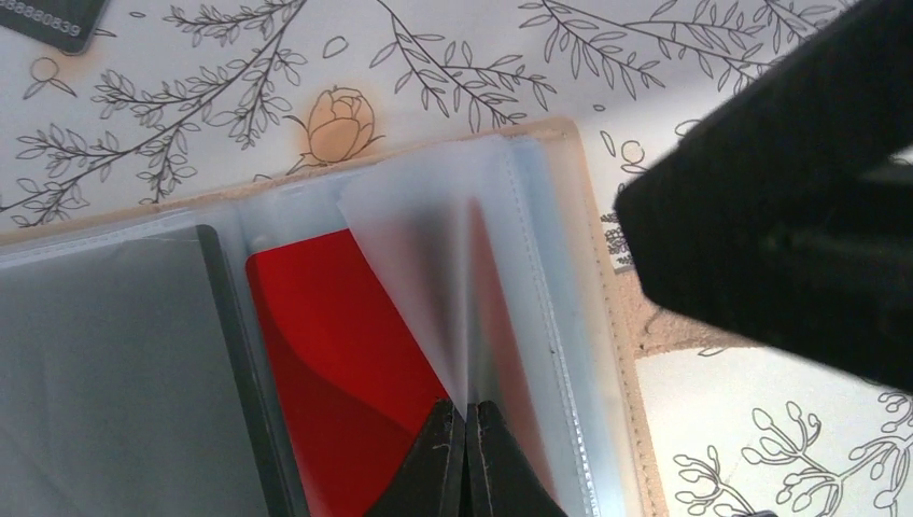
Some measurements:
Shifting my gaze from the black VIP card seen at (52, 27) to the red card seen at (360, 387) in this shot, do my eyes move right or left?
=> Right
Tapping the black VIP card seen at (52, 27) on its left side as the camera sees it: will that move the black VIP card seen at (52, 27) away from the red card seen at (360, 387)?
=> No
